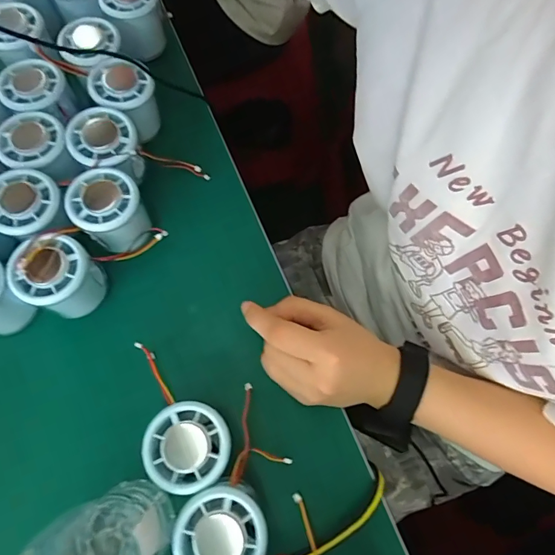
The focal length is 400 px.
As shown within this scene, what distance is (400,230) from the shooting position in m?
0.327

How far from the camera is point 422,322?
376 mm

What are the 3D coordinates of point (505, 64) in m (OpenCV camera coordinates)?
(0.115, -0.108, 0.202)

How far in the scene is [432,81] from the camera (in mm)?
232

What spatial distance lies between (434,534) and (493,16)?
77.2 cm

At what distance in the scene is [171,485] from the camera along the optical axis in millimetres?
259

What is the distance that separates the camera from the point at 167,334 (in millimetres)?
348

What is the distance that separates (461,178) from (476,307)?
10.8 centimetres

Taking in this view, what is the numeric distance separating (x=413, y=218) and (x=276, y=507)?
245 millimetres

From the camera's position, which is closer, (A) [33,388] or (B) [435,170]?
(B) [435,170]

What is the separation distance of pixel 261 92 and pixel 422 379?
0.734 meters

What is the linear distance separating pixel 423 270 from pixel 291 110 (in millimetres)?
723

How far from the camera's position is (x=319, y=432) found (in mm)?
325

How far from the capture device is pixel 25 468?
1.182 feet

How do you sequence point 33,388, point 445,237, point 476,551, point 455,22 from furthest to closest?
point 476,551 → point 33,388 → point 445,237 → point 455,22

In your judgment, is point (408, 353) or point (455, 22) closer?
point (455, 22)

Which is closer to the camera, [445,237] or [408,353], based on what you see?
[445,237]

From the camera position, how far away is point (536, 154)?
212 millimetres

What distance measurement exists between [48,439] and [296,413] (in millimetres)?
241

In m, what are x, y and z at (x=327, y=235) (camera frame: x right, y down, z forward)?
(0.067, -0.057, 0.538)

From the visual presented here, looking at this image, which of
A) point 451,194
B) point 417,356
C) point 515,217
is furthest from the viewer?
point 417,356

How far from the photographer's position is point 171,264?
1.174ft

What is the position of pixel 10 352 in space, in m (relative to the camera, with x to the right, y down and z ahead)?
(-0.254, 0.072, 0.377)
